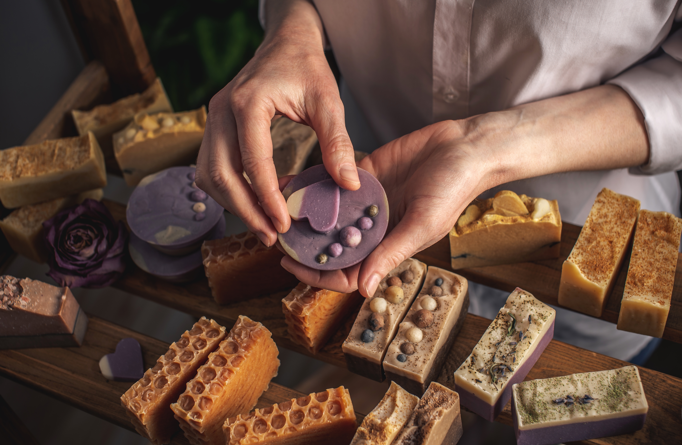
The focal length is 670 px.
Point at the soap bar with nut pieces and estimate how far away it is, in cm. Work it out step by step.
Pixel: (428, 331)
Edge pixels: (402, 386), (454, 274)
Size in pixels = sqrt((454 - 402)**2 + (386 - 274)**2) = 123 px
Actual size ~ 8.0 cm
Depth = focal length * actual size / size in pixels = 670 * 8.0 / 123 = 43.6 cm
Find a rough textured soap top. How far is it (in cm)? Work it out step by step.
Pixel: (580, 397)
Edge pixels: (517, 405), (642, 390)
Size in pixels = sqrt((642 - 517)**2 + (405 - 390)**2) = 126 px
Actual size ~ 7.6 cm
Depth = focal length * actual size / size in pixels = 670 * 7.6 / 126 = 40.4 cm
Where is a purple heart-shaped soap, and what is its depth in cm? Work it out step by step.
Pixel: (123, 362)
Edge pixels: (106, 379), (139, 346)
Size in pixels = sqrt((139 - 106)**2 + (379 - 346)**2) = 47 px
Actual size ~ 3.2 cm
Depth = focal length * actual size / size in pixels = 670 * 3.2 / 47 = 45.6 cm
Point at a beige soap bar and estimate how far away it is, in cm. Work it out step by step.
Pixel: (598, 253)
Edge pixels: (575, 309), (621, 195)
Size in pixels = sqrt((621 - 575)**2 + (309 - 195)**2) = 123 px
Actual size ~ 8.5 cm
Depth = focal length * actual size / size in pixels = 670 * 8.5 / 123 = 46.3 cm
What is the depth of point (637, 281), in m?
0.446
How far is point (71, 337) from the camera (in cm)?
47.7
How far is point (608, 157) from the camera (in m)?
0.493
